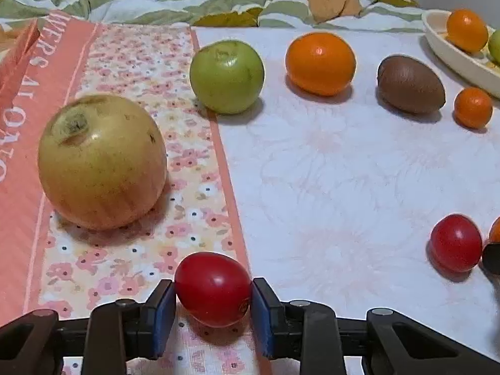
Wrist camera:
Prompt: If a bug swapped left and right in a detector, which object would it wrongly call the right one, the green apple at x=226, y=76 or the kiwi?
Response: the green apple

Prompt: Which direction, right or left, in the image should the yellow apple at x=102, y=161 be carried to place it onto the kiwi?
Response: right

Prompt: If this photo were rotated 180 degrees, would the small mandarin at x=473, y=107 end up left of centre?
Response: yes

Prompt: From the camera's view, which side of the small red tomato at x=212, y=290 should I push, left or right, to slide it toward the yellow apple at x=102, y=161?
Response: right

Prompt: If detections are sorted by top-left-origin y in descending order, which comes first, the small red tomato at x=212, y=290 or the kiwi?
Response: the small red tomato

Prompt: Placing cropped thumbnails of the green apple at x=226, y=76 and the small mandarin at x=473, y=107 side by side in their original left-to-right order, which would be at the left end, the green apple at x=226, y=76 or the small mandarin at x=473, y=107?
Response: the green apple

